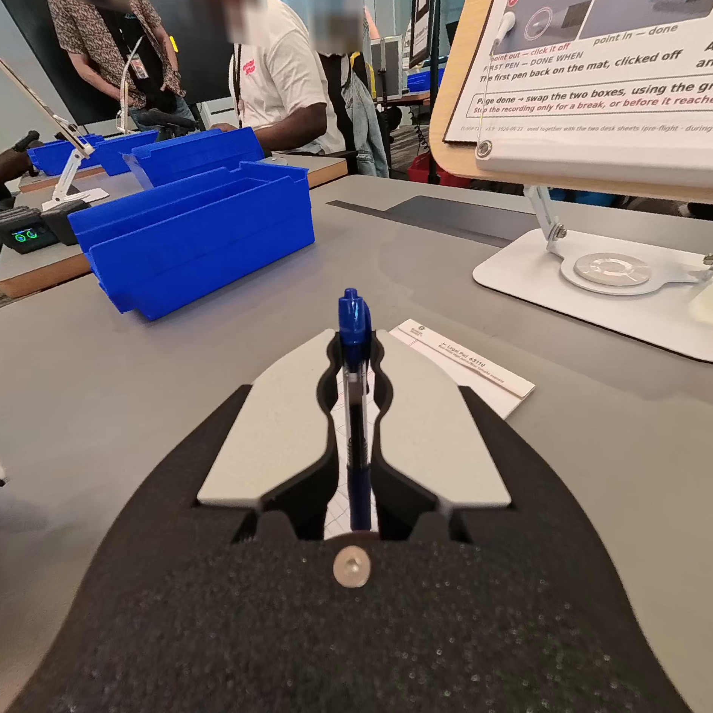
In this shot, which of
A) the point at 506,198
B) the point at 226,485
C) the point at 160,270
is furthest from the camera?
the point at 506,198

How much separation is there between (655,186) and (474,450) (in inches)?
8.72

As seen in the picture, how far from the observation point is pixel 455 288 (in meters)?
0.34

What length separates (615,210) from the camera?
41.5cm

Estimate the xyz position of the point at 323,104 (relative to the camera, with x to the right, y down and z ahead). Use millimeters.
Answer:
(-106, -826, 998)

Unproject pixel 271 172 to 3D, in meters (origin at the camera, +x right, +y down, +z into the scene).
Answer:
(-0.134, -0.292, 0.484)

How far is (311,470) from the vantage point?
2.71 inches

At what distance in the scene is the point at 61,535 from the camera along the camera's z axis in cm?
19.7

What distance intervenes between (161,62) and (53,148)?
1656 mm

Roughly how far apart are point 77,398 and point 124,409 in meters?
0.07

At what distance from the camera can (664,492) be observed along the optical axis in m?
0.17

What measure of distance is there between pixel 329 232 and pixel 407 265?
188 mm

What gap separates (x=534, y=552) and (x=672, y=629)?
0.15 meters

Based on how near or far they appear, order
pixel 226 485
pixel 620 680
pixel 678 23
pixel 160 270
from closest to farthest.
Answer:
pixel 620 680 < pixel 226 485 < pixel 678 23 < pixel 160 270

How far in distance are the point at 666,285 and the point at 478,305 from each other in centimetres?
16.8

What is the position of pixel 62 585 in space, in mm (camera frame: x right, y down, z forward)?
(-170, 133, 176)

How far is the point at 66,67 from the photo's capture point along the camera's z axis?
2.44 m

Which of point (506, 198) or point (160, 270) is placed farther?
point (506, 198)

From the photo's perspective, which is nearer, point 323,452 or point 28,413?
point 323,452

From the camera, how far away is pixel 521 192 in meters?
2.28

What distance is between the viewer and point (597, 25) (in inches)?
7.55

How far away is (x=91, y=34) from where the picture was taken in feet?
7.23

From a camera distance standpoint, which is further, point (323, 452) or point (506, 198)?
point (506, 198)
